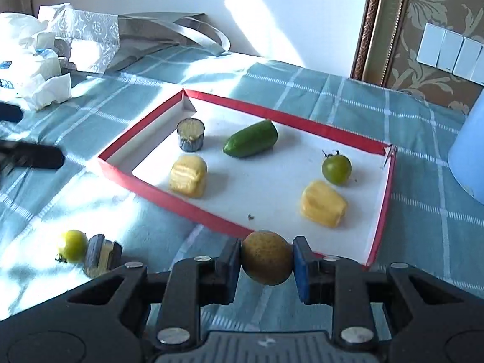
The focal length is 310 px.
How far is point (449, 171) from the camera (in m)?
0.407
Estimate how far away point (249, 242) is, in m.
0.137
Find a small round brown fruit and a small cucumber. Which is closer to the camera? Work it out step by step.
Small round brown fruit: at (265, 251), depth ≈ 13.3 cm
Small cucumber: at (260, 136), depth ≈ 37.9 cm
Comparison: 13.3 < 37.9
Answer: small round brown fruit
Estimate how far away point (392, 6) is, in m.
0.525
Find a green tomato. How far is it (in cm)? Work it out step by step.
Position in the image: (337, 168)
Opposite edges: (323, 161), (349, 174)
Size in the image = √((349 − 323)² + (174 − 161)²) = 29 px
Real size ≈ 3.4 cm
Depth = focal length × real size ÷ size in the image = 310 × 3.4 ÷ 29 = 36.3 cm
